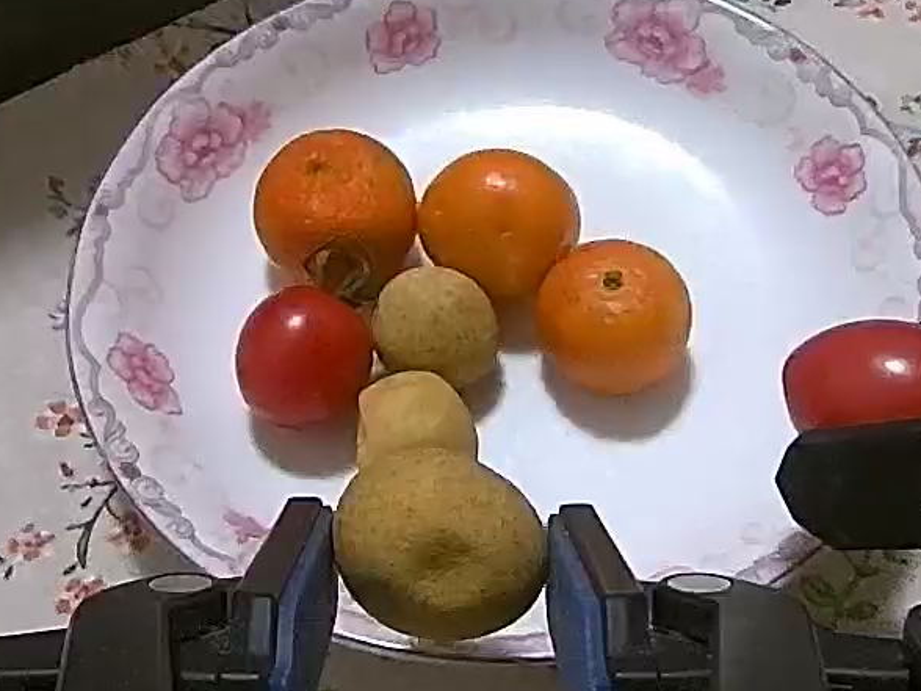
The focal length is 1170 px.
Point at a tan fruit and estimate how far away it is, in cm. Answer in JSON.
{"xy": [439, 546], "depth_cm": 14.5}
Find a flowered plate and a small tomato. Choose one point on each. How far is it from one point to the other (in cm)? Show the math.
Flowered plate: pixel (769, 127), depth ≈ 27.0 cm
Small tomato: pixel (303, 356), depth ≈ 22.5 cm
Gap across the image ≈ 11.5 cm
Depth gap = 27.0 - 22.5 = 4.5 cm
Total distance = √(gap across the image² + depth gap²) = √(11.5² + 4.5²) = 12.3 cm
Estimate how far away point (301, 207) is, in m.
0.243
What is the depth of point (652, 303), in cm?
22.9
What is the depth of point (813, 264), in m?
0.251
